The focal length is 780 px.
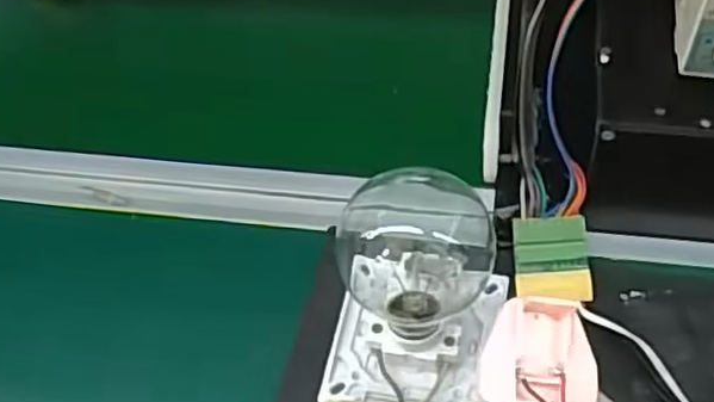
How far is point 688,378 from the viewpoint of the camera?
39.3 centimetres

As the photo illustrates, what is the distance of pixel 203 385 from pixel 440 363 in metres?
0.522

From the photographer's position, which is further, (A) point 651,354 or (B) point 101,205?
(B) point 101,205

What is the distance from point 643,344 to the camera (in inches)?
15.66

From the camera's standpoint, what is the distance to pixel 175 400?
2.775 ft

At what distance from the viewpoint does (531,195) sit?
1.453 ft

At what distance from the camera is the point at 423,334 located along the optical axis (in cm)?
39.1

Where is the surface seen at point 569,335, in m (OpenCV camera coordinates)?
(0.088, 0.055, 0.321)

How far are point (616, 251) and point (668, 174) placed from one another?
2.30 inches

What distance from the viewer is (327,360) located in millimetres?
424

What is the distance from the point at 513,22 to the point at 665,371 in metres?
0.233

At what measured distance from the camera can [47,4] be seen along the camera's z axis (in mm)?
625

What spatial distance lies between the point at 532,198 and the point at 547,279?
4.7 cm

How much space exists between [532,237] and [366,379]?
118mm

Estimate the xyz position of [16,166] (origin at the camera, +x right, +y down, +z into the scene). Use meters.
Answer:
(-0.218, -0.023, 0.520)

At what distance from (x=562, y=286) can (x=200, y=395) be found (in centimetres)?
53.9

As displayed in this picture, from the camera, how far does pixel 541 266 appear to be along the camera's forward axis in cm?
43.4

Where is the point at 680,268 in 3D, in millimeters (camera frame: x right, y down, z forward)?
(182, 38, 433)

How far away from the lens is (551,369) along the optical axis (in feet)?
1.059
